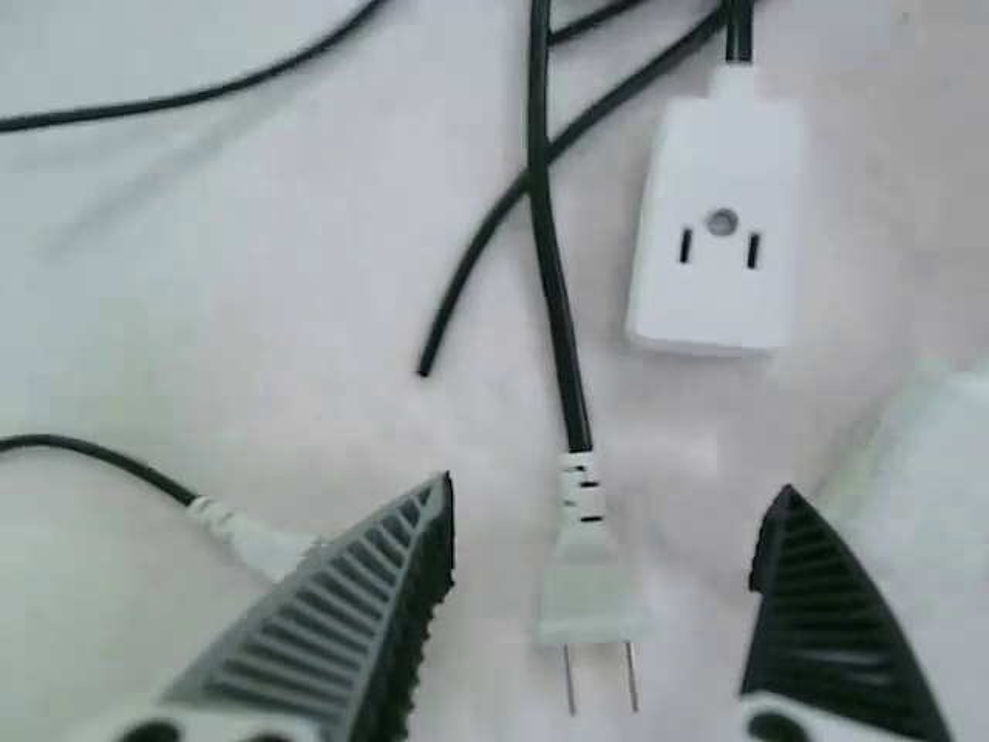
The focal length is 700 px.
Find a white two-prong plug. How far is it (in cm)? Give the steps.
Position in the image: (592, 599)
Edges: (544, 579), (637, 588)
Size in the image = √((637 − 544)² + (588 − 579)²) = 93 px
Real size ≈ 1.9 cm
Depth = focal length × real size ÷ size in the image = 700 × 1.9 ÷ 93 = 14.3 cm
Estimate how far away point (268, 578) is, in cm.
17.2
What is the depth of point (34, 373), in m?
0.191
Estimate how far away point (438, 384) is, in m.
0.166
